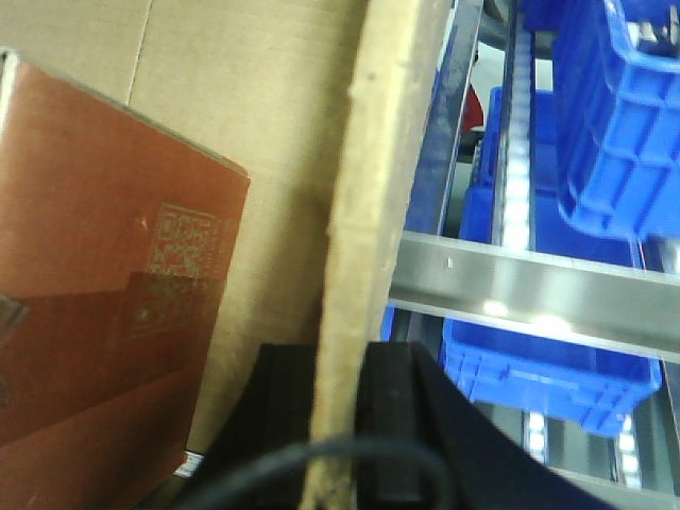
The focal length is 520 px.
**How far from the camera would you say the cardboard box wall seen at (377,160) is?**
It's about 8.2 centimeters away.

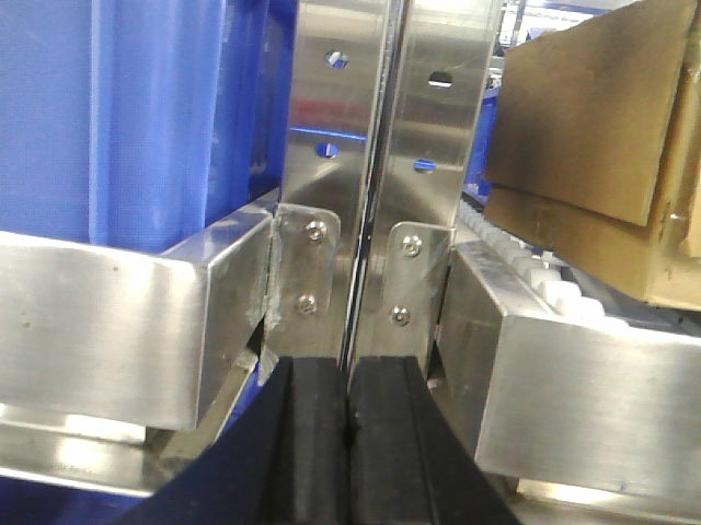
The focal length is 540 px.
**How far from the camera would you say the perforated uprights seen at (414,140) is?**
It's about 29.9 centimeters away.

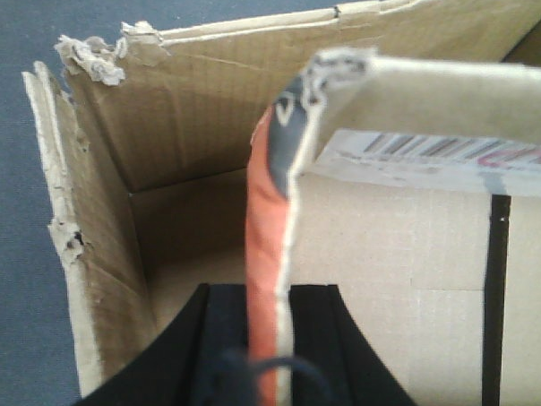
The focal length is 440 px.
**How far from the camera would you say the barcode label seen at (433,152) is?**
It's about 12.6 centimeters away.

